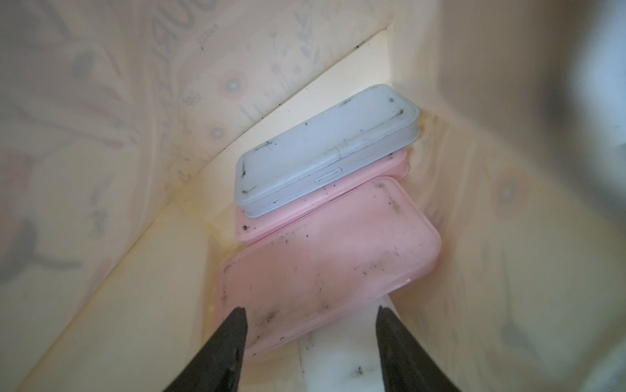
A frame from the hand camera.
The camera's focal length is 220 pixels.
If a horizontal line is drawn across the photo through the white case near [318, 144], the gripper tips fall below it.
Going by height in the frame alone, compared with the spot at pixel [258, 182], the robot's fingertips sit lower.
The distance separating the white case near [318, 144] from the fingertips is 15cm.
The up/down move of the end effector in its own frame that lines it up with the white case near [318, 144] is 3cm up.
